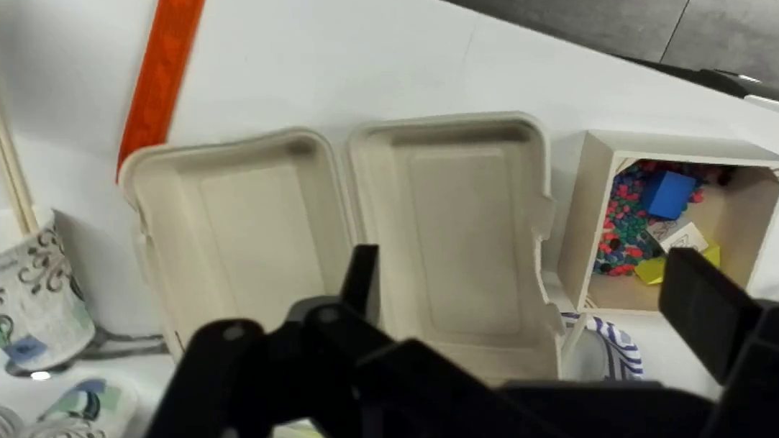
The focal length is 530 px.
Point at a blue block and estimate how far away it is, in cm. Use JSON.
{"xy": [670, 185], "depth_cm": 41.2}
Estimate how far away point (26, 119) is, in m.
0.414
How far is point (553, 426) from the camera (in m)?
0.079
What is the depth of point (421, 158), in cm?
39.6
